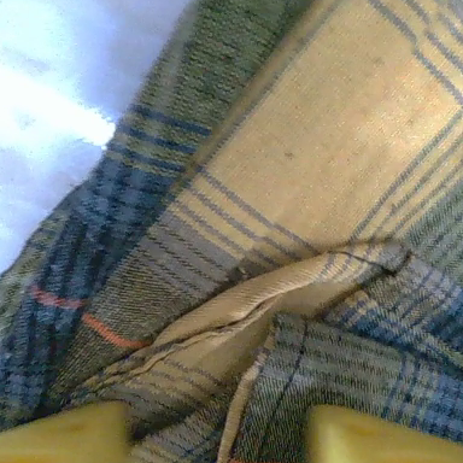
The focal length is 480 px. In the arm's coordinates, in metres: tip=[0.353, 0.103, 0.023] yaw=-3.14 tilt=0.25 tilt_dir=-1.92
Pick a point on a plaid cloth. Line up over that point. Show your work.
Plaid cloth: pixel (258, 322)
Going straight down, the gripper lands at: (217, 426)
Error right in the picture ≈ 0.008 m
Error up in the picture ≈ 0.022 m
Picture right, in the arm's axes = (cos(yaw), sin(yaw)) = (cos(-3.14), sin(-3.14)) = (-1.000, -0.002)
Picture up, in the arm's axes = (-sin(yaw), cos(yaw)) = (0.002, -1.000)
Move = error right × picture right + error up × picture up = 0.008 × (-1.000, -0.002) + 0.022 × (0.002, -1.000) = (-0.008, -0.022) m
Target = tip + move = (0.353, 0.103) + (-0.008, -0.022) = (0.345, 0.081) m
Length of the move = √((-0.008)² + (-0.022)²) = 0.023 m
Lined up already (within 0.02 m)? 0.023 ≥ 0.02, so no
